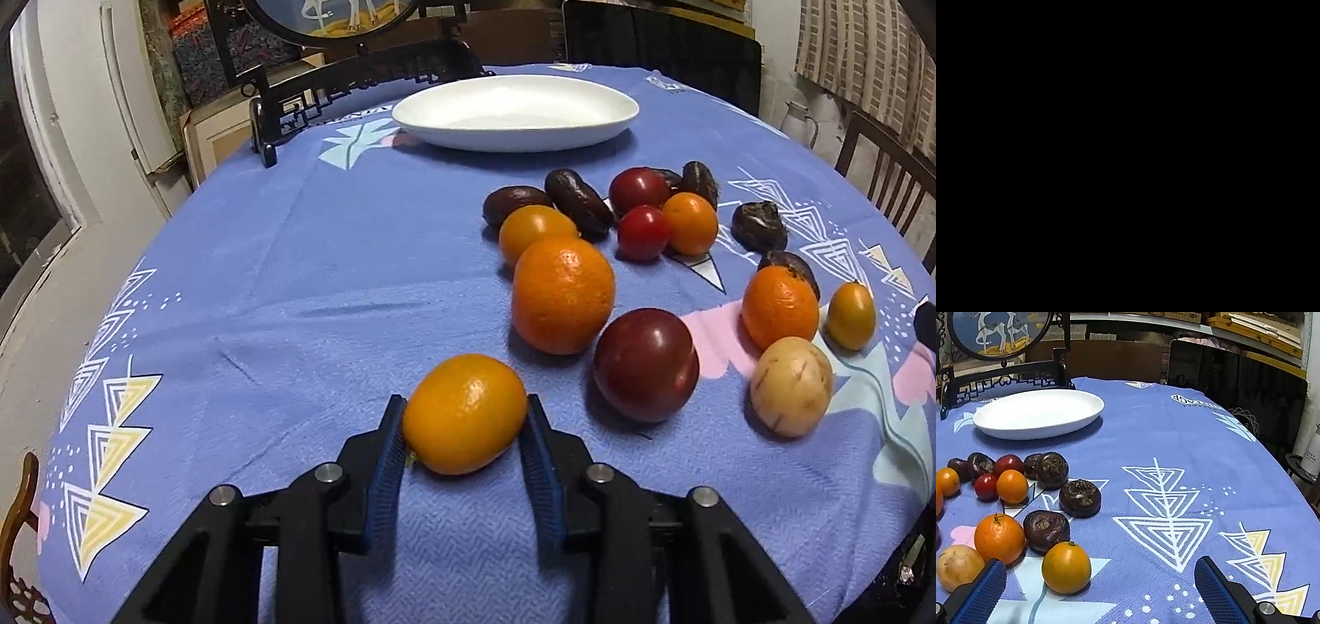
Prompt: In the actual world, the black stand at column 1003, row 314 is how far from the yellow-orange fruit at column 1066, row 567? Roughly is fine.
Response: 0.68 meters

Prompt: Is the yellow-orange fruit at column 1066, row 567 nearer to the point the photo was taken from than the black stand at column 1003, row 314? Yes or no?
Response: yes

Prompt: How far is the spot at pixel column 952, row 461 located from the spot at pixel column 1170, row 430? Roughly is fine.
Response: 0.38 meters

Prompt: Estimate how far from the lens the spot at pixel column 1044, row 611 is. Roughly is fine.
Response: 0.13 meters

